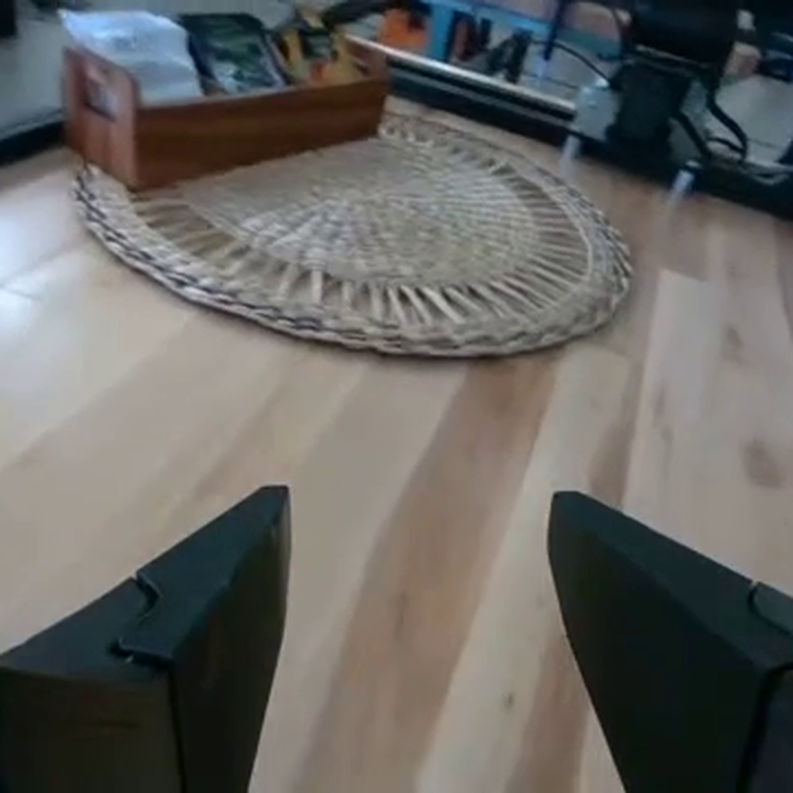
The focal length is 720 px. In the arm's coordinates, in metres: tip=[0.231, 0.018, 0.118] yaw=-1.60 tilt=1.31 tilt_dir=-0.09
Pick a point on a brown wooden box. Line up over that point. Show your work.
Brown wooden box: at (161, 144)
Where the gripper would land: below the image
Gap right in the image ≈ -0.127 m
Gap up in the image ≈ 0.374 m
Image right, in the arm's axes = (cos(yaw), sin(yaw)) = (cos(-1.60), sin(-1.60)) = (-0.029, -1.000)
Image up, in the arm's axes = (-sin(yaw), cos(yaw)) = (1.000, -0.029)
Move = gap right × image right + gap up × image up = -0.127 × (-0.029, -1.000) + 0.374 × (1.000, -0.029) = (0.378, 0.116) m
Goal = tip + move = (0.231, 0.018) + (0.378, 0.116) = (0.609, 0.134) m
Length of the move = √(0.378² + 0.116²) = 0.395 m
Lined up already (within 0.02 m)? 0.395 ≥ 0.02, so no
